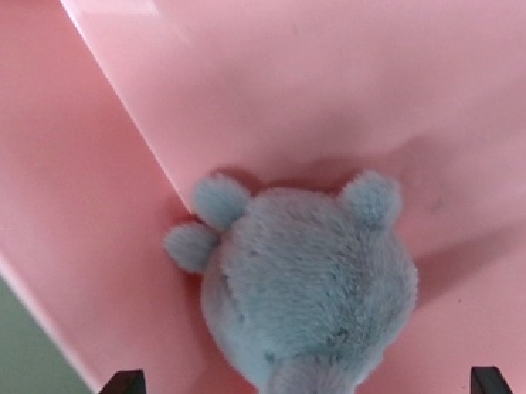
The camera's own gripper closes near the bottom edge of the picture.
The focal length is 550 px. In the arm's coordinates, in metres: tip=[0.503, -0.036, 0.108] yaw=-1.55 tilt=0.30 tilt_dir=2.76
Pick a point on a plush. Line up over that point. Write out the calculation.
Plush: at (306, 295)
Going straight down, the gripper lands at: (329, 290)
Offset right in the image ~ -0.008 m
Offset up in the image ~ -0.002 m
Image right, in the arm's axes = (cos(yaw), sin(yaw)) = (cos(-1.55), sin(-1.55)) = (0.021, -1.000)
Image up, in the arm's axes = (-sin(yaw), cos(yaw)) = (1.000, 0.021)
Move = offset right * image right + offset up * image up = -0.008 * (0.021, -1.000) + (-0.002) * (1.000, 0.021) = (-0.002, 0.008) m
Goal = tip + move = (0.503, -0.036) + (-0.002, 0.008) = (0.501, -0.028) m
Length of the move = sqrt((-0.002)**2 + 0.008**2) = 0.008 m
Already lined up (within 0.02 m)? 0.008 < 0.02, so yes
